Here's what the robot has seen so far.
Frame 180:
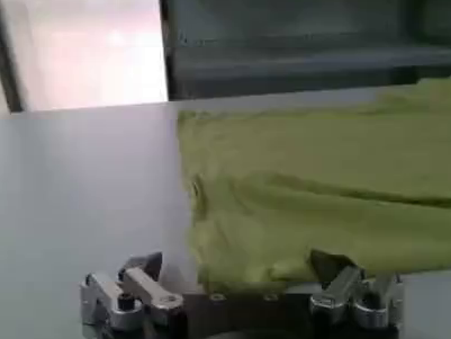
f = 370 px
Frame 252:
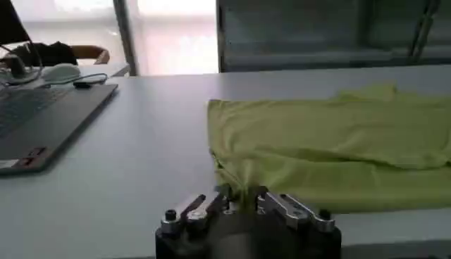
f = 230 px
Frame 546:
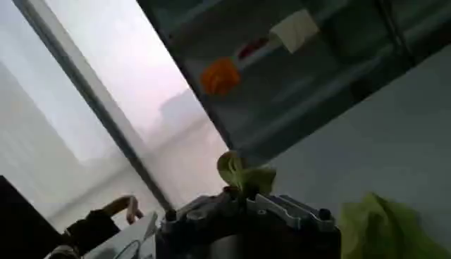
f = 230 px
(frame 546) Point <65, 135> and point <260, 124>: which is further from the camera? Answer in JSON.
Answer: {"estimate": "point <65, 135>"}
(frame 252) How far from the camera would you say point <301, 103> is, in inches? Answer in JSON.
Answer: {"estimate_in": 18}
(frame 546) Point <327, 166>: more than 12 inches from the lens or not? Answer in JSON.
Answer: {"estimate": true}
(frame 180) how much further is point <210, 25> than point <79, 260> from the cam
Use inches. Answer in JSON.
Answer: {"estimate_in": 43}
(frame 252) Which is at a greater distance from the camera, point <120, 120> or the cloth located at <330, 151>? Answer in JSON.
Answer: {"estimate": "point <120, 120>"}
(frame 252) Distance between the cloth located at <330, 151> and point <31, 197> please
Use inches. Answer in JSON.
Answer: {"estimate_in": 14}
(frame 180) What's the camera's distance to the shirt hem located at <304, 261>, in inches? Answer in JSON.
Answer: {"estimate_in": 9}
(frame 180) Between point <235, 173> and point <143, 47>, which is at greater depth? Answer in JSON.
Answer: {"estimate": "point <143, 47>"}
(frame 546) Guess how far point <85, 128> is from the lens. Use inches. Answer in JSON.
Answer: {"estimate_in": 68}
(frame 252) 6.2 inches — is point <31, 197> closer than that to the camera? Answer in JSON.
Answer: {"estimate": false}
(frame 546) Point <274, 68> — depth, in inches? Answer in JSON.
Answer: {"estimate_in": 59}
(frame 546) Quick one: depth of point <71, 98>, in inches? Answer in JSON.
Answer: {"estimate_in": 66}
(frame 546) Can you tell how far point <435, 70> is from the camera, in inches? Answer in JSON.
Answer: {"estimate_in": 23}
